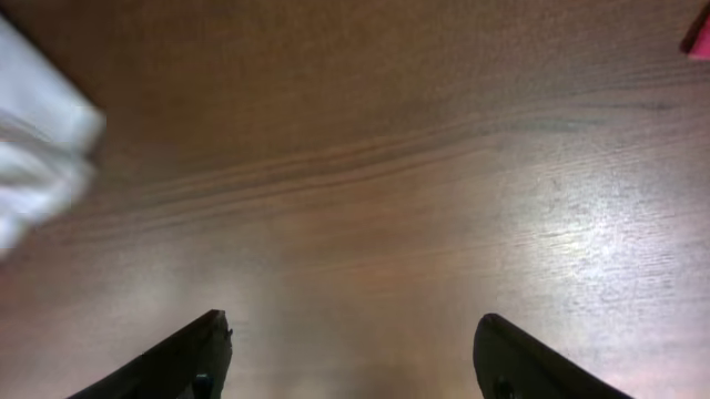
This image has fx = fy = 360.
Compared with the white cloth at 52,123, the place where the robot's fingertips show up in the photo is lower.
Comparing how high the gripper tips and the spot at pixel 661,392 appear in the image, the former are higher.
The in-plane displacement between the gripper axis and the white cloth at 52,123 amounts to 0.225 metres to the left and 0.011 metres up.
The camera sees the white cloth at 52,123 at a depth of 0.267 metres.
